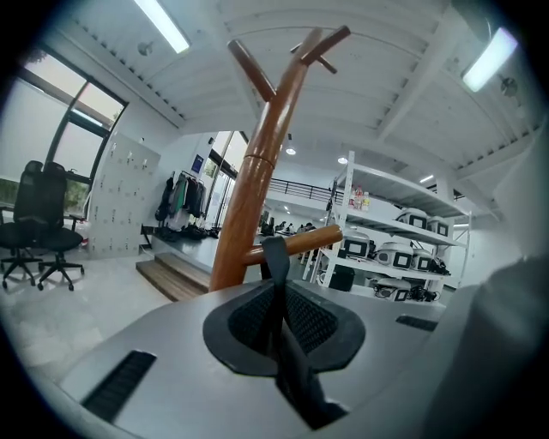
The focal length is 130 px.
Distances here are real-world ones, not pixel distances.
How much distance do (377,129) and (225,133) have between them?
4483 millimetres

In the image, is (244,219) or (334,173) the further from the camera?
(334,173)

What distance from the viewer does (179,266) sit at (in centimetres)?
157.6

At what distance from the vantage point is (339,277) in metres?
1.136

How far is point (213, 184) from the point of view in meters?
4.196

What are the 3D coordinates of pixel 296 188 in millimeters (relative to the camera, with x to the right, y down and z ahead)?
(1135, -1716, 7192)

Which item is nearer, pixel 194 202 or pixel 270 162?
pixel 270 162

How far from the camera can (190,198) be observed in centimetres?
264.9

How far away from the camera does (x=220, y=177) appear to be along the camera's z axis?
446.6 cm

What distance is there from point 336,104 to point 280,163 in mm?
6470

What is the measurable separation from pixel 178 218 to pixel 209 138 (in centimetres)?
235.6

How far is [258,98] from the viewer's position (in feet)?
4.776

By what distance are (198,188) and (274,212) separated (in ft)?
19.061

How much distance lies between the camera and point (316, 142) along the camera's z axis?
5009 mm

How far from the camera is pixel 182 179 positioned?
7.750ft

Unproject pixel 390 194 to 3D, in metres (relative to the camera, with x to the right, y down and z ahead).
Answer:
(1.335, -0.283, 1.211)

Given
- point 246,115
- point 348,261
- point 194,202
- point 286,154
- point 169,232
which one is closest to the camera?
point 348,261

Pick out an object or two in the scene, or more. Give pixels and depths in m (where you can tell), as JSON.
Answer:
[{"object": "strap", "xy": [274, 256], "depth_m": 0.102}, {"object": "window", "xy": [64, 129]}]
